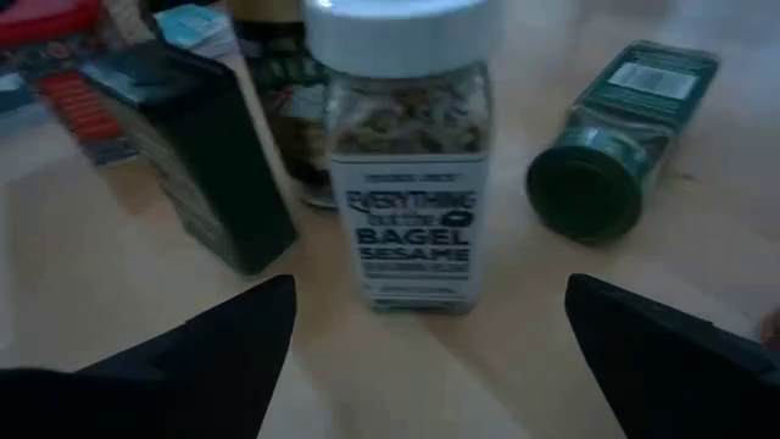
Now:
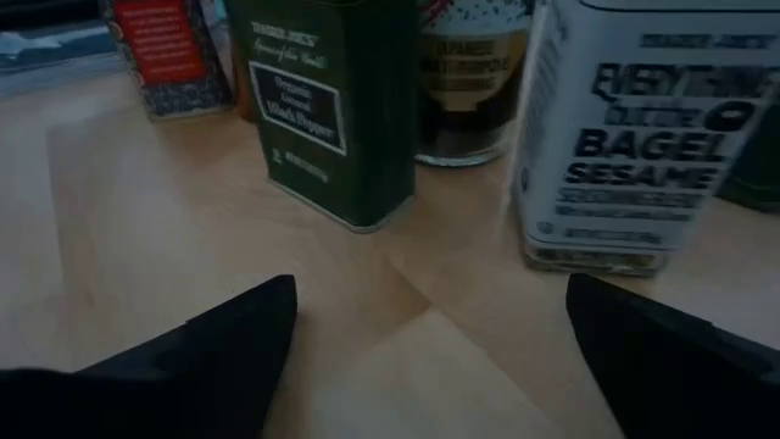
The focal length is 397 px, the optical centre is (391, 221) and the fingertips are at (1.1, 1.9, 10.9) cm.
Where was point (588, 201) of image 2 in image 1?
[386, 269]
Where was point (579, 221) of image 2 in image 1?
[387, 282]
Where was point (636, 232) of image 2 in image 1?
[434, 287]
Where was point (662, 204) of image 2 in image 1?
[442, 270]
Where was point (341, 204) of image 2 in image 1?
[233, 260]
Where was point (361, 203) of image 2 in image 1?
[245, 260]
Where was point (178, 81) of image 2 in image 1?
[110, 136]
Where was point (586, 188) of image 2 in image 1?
[380, 262]
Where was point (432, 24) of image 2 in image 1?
[284, 110]
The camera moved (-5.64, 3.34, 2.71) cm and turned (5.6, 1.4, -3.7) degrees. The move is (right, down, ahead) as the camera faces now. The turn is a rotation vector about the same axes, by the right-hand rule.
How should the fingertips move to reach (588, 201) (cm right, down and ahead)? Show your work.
Same point in image 1: (386, 269)
Lens distortion: small
Corrected for the turn = (386, 269) rotated by (-5.6, -1.4, 3.7) degrees = (372, 308)
Shift in x = 372 - 588 = -216 px
Pixels from centre = 372 - 391 = -19 px
Depth = (focal length · move right - pixels from centre · move ahead) / shift = (397 · (-5.64) - (-19) · 2.71) / (-216) = (-2239.08 - (-51.49)) / (-216) = -2187.59 / (-216) = 10.1 cm
Right of the camera = (x - centre x) · depth / focal length = (588 - 391) · 10.1 / 397 = 5.0 cm
Down from the camera = (y - centre y) · depth / focal length = (201 - 221) · 10.1 / 397 = -0.5 cm
Offset = (right, down, depth) - fingertips = (5.0, -0.5, 10.1) - (1.1, 1.9, 10.9) = (3.9, -2.4, -0.8) cm
Would the fingertips close on that exact spot? no
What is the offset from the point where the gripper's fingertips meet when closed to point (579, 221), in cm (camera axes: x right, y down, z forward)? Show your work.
Same point in image 1: (387, 282)
Lens distortion: small
Corrected for the turn = (387, 282) rotated by (-5.6, -1.4, 3.7) degrees = (372, 322)
Shift in x = 372 - 579 = -207 px
Pixels from centre = 372 - 391 = -19 px
Depth = (focal length · move right - pixels from centre · move ahead) / shift = (397 · (-5.64) - (-19) · 2.71) / (-207) = (-2239.08 - (-51.49)) / (-207) = -2187.59 / (-207) = 10.6 cm
Right of the camera = (x - centre x) · depth / focal length = (579 - 391) · 10.6 / 397 = 5.0 cm
Down from the camera = (y - centre y) · depth / focal length = (221 - 221) · 10.6 / 397 = 0.0 cm
Offset = (right, down, depth) - fingertips = (5.0, 0.0, 10.6) - (1.1, 1.9, 10.9) = (3.9, -1.9, -0.3) cm
Would the fingertips close on that exact spot? no
